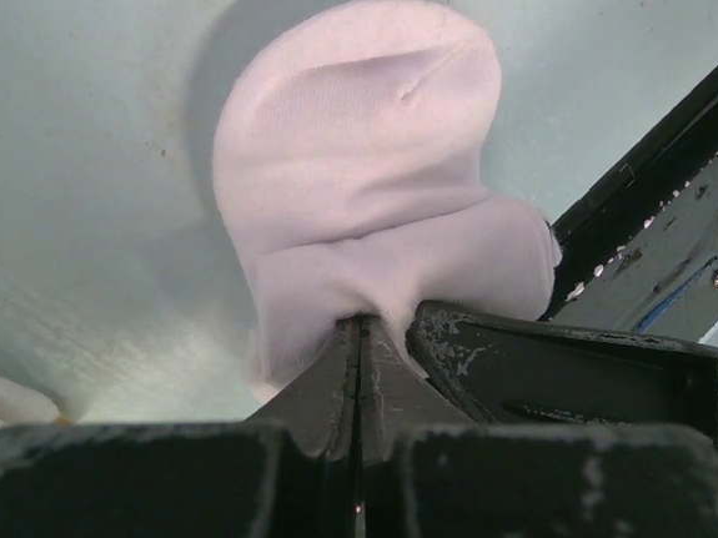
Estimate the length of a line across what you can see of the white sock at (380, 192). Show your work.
Real size ~ 7.9 cm
Edges: (336, 7), (410, 318)
Apparent size = sqrt((410 - 336)**2 + (318 - 7)**2) = 320 px
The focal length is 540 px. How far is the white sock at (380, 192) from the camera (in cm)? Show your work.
Depth = focal length * real size / apparent size = 540 * 7.9 / 320 = 13.3 cm
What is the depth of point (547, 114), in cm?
18.7
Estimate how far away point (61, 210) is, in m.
0.122
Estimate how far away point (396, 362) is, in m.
0.106
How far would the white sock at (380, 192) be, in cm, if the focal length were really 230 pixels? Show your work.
Depth = focal length * real size / apparent size = 230 * 7.9 / 320 = 5.7 cm
